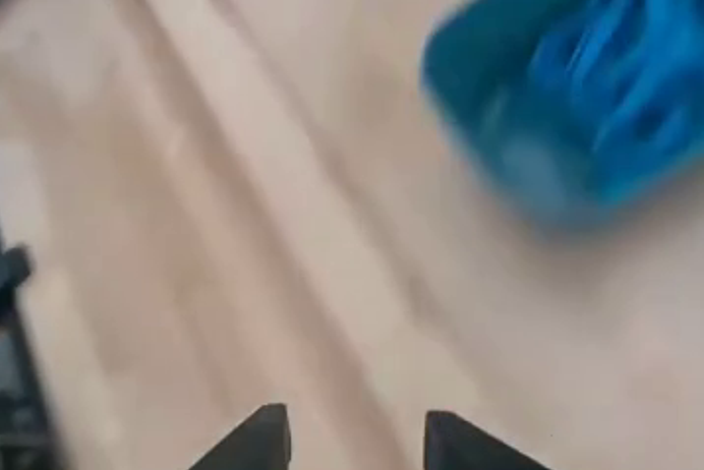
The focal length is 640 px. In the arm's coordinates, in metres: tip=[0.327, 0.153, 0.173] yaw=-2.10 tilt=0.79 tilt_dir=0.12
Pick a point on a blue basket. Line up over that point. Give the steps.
Blue basket: at (655, 83)
Where the gripper would land: (558, 461)
Gap right in the picture ≈ 0.054 m
Gap up in the picture ≈ 0.140 m
Picture right, in the arm's axes = (cos(yaw), sin(yaw)) = (cos(-2.10), sin(-2.10)) = (-0.505, -0.863)
Picture up, in the arm's axes = (-sin(yaw), cos(yaw)) = (0.863, -0.505)
Move = gap right · picture right + gap up · picture up = 0.054 · (-0.505, -0.863) + 0.140 · (0.863, -0.505) = (0.094, -0.117) m
Goal = tip + move = (0.327, 0.153) + (0.094, -0.117) = (0.421, 0.036) m
Length of the move = √(0.094² + (-0.117)²) = 0.150 m
Lined up to begin with (within 0.02 m)? 0.150 ≥ 0.02, so no
